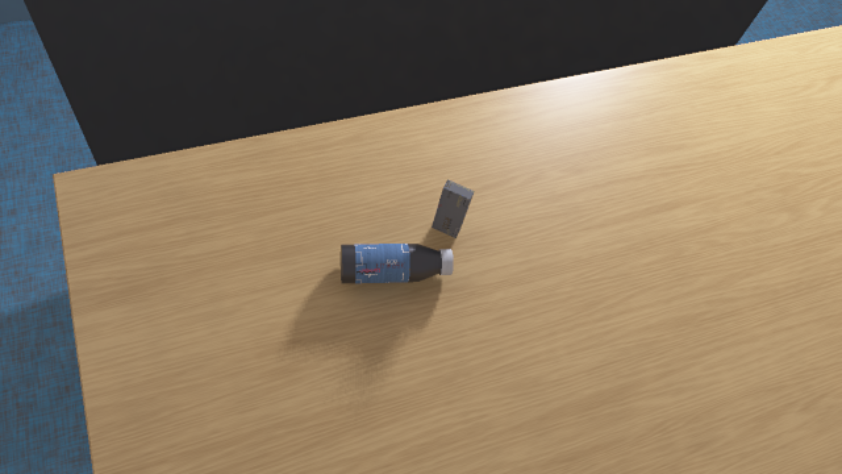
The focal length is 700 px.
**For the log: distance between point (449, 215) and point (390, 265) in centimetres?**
10

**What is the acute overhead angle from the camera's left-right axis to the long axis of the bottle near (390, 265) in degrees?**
5

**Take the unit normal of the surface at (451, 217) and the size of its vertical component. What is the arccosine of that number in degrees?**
90

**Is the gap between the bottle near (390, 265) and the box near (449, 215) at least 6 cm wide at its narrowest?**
No

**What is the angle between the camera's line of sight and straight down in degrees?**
31

